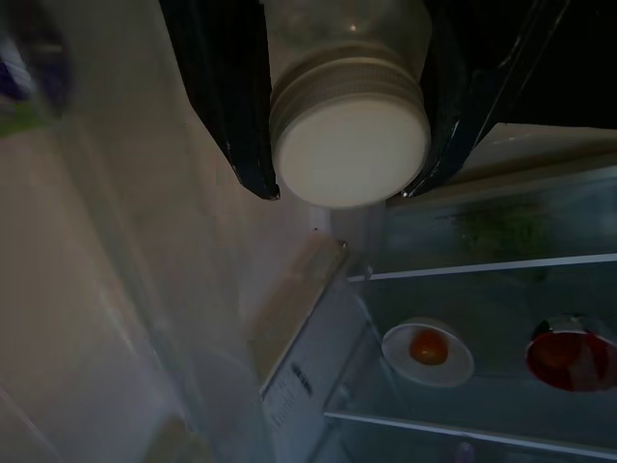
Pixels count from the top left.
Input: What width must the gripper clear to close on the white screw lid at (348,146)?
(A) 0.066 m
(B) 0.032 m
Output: B
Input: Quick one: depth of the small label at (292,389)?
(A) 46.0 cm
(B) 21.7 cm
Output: A
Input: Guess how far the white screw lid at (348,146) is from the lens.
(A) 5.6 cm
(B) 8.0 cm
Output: B
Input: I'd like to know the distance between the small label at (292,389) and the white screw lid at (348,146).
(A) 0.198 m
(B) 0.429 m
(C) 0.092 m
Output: B
